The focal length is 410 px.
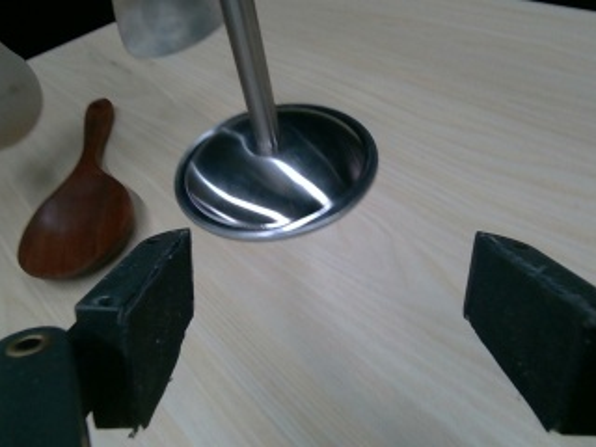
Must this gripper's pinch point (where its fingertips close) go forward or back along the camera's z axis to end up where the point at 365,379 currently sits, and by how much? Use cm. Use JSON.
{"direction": "forward", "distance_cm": 7.5}

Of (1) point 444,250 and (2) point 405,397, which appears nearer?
(2) point 405,397

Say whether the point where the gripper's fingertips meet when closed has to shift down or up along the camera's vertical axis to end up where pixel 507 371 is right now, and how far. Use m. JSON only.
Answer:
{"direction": "down", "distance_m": 0.024}

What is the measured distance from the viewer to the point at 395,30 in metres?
0.416

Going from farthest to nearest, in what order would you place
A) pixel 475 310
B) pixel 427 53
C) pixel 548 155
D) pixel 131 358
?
1. pixel 427 53
2. pixel 548 155
3. pixel 475 310
4. pixel 131 358

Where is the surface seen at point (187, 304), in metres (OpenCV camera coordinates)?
(-0.025, 0.018, 0.090)

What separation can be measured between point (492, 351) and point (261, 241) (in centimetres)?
17.5

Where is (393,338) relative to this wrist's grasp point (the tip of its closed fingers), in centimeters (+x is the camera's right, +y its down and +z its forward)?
(4.0, 4.9, 8.6)

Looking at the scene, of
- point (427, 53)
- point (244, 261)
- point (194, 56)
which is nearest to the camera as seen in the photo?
point (244, 261)

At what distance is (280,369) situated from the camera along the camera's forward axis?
195 millimetres

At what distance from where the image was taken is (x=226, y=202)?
270 millimetres

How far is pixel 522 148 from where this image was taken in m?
0.277

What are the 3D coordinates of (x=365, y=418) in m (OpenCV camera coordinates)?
(0.029, 0.085, 0.176)

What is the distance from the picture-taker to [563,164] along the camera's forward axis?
0.261 metres

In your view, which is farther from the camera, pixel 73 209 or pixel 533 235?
pixel 73 209

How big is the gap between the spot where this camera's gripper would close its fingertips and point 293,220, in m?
0.142

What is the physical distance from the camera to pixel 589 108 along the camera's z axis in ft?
0.968

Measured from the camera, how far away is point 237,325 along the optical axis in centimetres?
21.4

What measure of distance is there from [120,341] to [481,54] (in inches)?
15.54

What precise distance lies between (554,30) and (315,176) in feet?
0.942

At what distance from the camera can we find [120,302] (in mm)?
64

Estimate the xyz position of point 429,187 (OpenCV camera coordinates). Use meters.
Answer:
(0.085, -0.024, 0.263)

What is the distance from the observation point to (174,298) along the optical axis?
0.271 ft

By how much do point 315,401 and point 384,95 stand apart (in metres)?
0.253

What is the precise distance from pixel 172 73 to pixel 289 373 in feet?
1.124

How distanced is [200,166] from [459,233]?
183 mm
